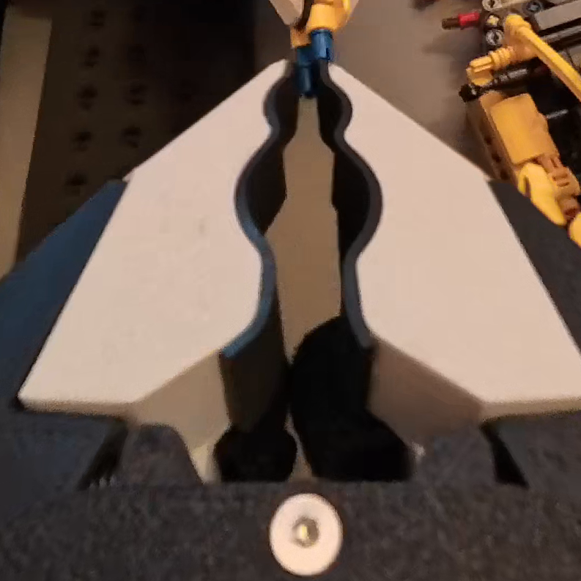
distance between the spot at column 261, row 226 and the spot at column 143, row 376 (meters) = 0.04
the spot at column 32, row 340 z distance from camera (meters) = 0.08
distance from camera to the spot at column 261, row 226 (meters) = 0.10
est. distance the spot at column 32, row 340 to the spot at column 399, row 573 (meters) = 0.05
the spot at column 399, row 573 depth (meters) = 0.05
